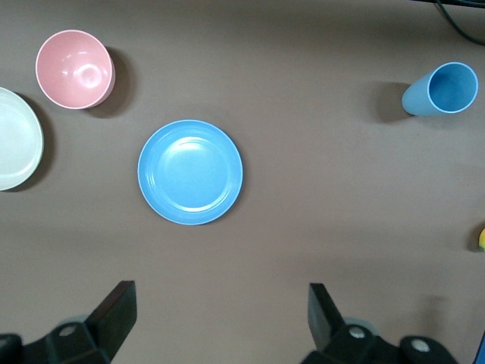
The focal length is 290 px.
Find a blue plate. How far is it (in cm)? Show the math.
Pixel: (189, 172)
Edge pixels: (137, 172), (243, 172)
Span in pixels = 243 - 137 = 106 px
True span: about 20.1 cm
Distance = focal length * true span / span in pixels = 290 * 20.1 / 106 = 55.0 cm
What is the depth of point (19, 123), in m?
0.560
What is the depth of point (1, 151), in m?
0.564
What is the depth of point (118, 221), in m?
0.586
